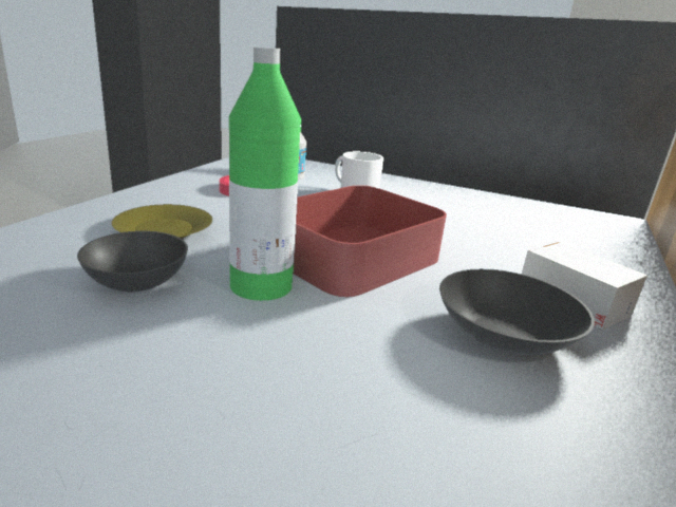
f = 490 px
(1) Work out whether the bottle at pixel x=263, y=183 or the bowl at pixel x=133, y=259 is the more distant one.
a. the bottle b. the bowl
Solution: b. the bowl
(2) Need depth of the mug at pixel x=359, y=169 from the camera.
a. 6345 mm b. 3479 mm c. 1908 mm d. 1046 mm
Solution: d. 1046 mm
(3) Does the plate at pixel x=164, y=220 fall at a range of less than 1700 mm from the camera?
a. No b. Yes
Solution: b. Yes
